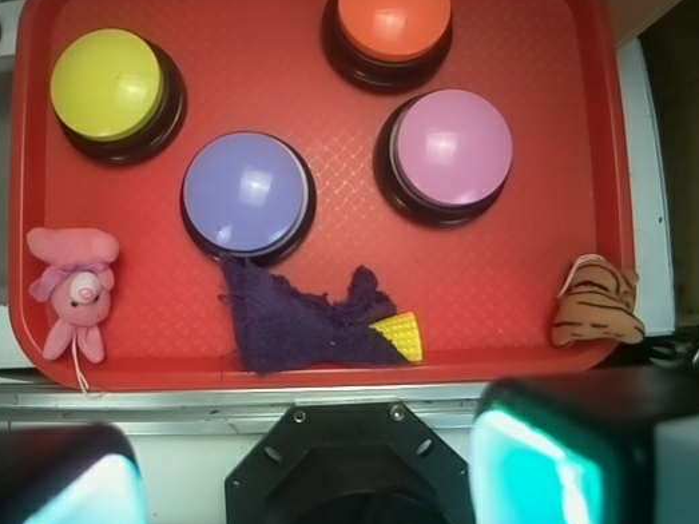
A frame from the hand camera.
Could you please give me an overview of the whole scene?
A red tray holds four round push buttons with black bases, topped in yellow-green, orange, blue-purple and pink. Near its lower edge are a pink plush toy, a crumpled dark purple cloth touching a bright yellow textured item, and a tiger-striped plush toy. Dark parts of the gripper appear along the bottom of the view.
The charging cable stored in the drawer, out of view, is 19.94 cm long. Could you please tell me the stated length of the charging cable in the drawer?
The charging cable in the drawer is stated to be 19.94 cm long.
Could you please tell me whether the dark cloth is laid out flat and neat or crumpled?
Crumpled
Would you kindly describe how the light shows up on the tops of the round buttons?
Bright, glossy reflections are visible on the tops of the buttons.
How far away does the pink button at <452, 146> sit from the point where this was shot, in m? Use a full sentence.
The estimated depth of the pink button at <452, 146> from the camera is 0.268 m.
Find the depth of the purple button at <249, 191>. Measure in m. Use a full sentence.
The range from the camera to the purple button at <249, 191> is 0.257 m.
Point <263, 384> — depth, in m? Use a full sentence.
From where the picture was taken, point <263, 384> is about 0.260 m away.
